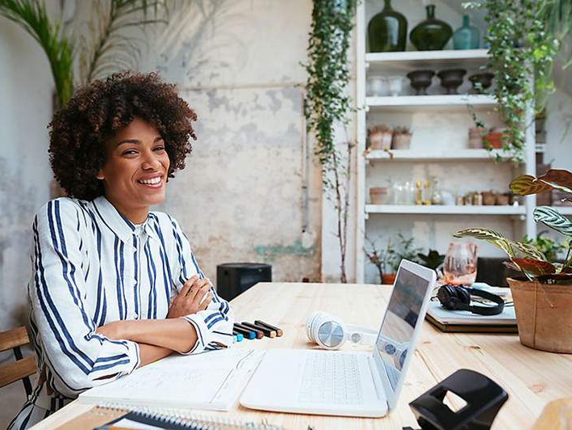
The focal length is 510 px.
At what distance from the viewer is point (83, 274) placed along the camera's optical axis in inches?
47.0

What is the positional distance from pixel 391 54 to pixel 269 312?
10.1 ft

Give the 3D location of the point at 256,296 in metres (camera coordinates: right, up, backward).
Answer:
(-0.11, -0.31, -1.96)

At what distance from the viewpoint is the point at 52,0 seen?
4336 millimetres

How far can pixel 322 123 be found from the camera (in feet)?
13.3

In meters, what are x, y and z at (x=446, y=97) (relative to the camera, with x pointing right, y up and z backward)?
(1.26, 0.92, -4.04)

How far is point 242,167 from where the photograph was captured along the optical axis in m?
4.44

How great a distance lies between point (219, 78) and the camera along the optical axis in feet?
14.7

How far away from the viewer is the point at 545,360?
1061 mm

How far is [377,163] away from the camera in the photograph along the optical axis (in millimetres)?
4455

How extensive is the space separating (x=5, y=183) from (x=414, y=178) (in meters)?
3.23

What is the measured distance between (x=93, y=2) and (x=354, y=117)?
2.60 metres

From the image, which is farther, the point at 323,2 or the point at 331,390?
the point at 323,2

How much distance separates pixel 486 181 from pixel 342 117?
4.37 feet

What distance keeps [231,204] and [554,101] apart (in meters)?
2.87

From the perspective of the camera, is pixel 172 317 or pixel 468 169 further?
pixel 468 169

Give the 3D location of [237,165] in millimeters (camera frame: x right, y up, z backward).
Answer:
(-421, 432, -4445)

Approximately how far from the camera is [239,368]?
1004 millimetres

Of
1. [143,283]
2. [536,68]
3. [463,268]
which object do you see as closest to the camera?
[143,283]

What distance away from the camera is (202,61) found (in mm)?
4499

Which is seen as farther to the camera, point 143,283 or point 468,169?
point 468,169

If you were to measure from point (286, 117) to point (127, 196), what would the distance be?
3.17 m

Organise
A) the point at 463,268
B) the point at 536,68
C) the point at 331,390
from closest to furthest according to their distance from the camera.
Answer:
the point at 331,390 → the point at 463,268 → the point at 536,68
